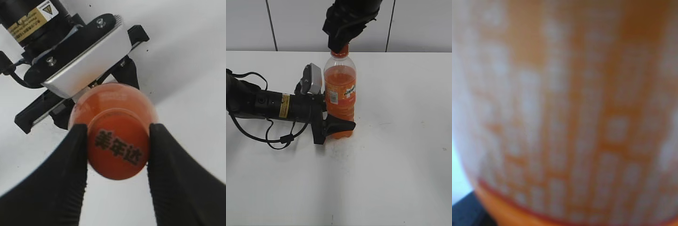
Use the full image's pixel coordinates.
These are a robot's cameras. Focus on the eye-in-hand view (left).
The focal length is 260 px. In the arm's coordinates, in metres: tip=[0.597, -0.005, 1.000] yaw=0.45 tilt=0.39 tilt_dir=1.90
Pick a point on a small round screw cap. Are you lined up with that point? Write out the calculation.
Small round screw cap: pixel (118, 151)
Where the gripper would land: (119, 144)
Offset right in the picture: about -0.001 m
Offset up in the picture: about 0.000 m
Picture right, in the arm's axes = (cos(yaw), sin(yaw)) = (cos(0.45), sin(0.45)) = (0.900, 0.435)
Picture up, in the arm's axes = (-sin(yaw), cos(yaw)) = (-0.435, 0.900)
Move = offset right * picture right + offset up * picture up = -0.001 * (0.900, 0.435) + 0.000 * (-0.435, 0.900) = (-0.001, 0.000) m
New position = tip + move = (0.597, -0.005) + (-0.001, 0.000) = (0.596, -0.005) m
Length of the move = sqrt((-0.001)^2 + 0.000^2) = 0.001 m
Lined up (within 0.02 m)? 0.001 < 0.02, so yes
